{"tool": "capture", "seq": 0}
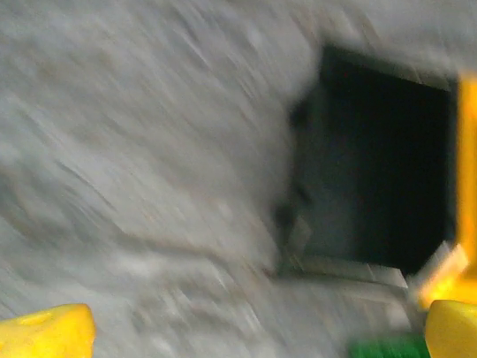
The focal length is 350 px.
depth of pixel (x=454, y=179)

24.6 centimetres

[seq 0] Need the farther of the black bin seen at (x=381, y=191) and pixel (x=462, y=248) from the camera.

The black bin seen at (x=381, y=191)

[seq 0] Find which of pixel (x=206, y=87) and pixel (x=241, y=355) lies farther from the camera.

Pixel (x=206, y=87)

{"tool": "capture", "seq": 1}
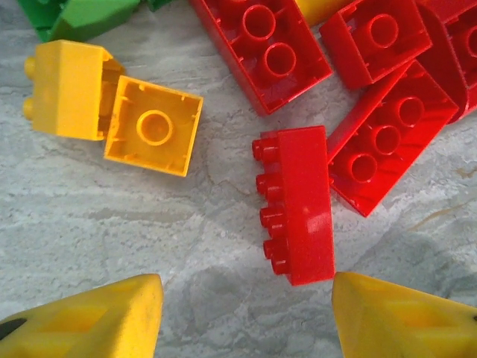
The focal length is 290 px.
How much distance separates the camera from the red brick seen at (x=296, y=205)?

11.4 centimetres

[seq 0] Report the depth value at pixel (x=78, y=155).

28.7 centimetres

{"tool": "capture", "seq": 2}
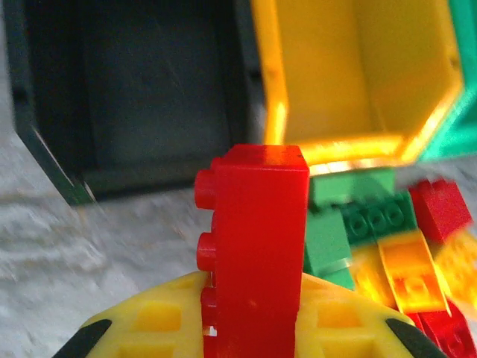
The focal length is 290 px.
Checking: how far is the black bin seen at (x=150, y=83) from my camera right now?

21.7 centimetres

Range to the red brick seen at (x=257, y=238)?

6.1 centimetres

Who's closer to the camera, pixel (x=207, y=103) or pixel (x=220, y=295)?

Pixel (x=220, y=295)

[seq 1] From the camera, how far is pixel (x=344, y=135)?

12.9 centimetres

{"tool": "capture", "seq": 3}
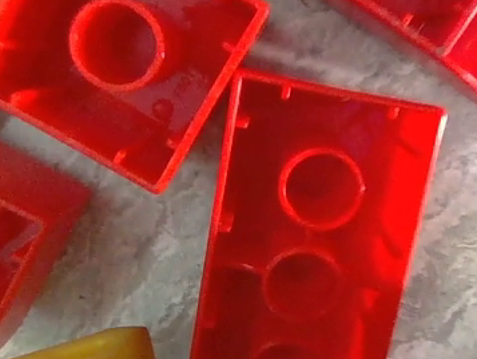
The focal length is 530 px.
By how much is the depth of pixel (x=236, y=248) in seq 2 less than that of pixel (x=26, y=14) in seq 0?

24.6 centimetres

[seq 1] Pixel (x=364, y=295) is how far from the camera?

7.2 centimetres

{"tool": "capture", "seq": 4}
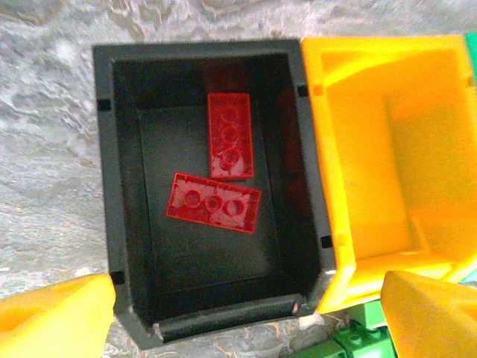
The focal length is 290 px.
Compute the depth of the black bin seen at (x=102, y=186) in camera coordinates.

14.9 centimetres

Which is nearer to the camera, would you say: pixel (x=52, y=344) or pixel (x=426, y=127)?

Pixel (x=52, y=344)

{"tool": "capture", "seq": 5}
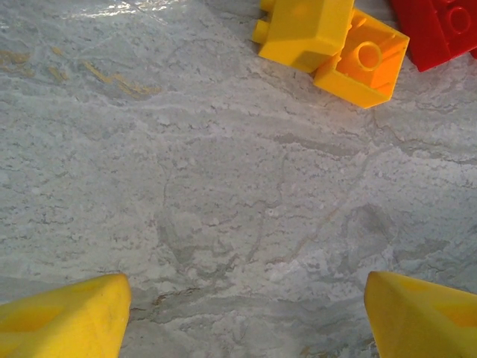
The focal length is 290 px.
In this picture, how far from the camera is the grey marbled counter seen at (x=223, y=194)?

13.9 centimetres

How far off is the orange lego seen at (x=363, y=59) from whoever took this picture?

13.4 centimetres

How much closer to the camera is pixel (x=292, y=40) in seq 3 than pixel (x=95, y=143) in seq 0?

19.7 centimetres

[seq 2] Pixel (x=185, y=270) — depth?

22.1 centimetres

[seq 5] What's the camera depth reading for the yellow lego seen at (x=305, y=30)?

11.8 centimetres

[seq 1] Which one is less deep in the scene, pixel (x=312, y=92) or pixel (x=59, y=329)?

Pixel (x=59, y=329)

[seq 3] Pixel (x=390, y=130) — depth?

8.0 centimetres

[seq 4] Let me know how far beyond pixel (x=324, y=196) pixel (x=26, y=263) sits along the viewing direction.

3.9 centimetres

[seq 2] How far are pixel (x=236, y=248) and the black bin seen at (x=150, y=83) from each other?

19.0 centimetres

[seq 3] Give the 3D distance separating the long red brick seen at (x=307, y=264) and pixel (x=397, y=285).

1.5 centimetres

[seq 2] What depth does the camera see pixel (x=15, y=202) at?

20.3 centimetres

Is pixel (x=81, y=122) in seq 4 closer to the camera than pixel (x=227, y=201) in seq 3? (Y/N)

N

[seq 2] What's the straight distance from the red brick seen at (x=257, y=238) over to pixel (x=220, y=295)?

1.6 centimetres

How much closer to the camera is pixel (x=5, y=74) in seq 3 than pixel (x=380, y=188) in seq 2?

13.8 centimetres

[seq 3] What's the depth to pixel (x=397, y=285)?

8.2 centimetres

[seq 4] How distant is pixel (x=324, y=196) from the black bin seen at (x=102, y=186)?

12.0 centimetres

